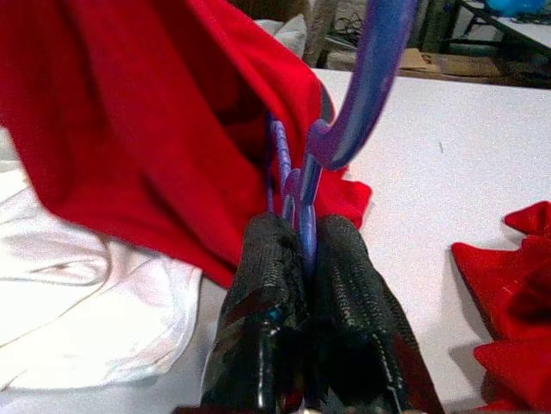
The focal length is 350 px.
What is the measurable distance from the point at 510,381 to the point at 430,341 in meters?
0.051

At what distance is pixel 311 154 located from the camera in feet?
0.228

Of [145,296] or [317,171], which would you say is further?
[145,296]

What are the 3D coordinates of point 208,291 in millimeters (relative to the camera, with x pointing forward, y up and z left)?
(224, -56, 43)

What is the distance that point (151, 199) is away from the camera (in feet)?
0.746

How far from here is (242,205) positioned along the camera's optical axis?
0.212m

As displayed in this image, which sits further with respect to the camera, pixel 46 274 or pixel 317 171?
pixel 46 274

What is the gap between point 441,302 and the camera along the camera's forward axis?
22.9 cm

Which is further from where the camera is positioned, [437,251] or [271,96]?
[437,251]

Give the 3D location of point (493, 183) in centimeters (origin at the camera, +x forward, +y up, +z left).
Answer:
(35.4, 2.2, -22.2)

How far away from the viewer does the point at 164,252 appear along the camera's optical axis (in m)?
0.231

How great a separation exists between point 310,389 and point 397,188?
11.73 inches

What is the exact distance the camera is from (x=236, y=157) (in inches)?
8.13

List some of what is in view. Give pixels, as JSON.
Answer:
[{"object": "hook", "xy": [371, 85]}]

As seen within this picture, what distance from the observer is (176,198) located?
0.657ft

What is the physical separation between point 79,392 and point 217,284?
0.091 m

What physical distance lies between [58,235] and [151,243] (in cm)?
6.4

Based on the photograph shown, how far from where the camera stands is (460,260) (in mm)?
253
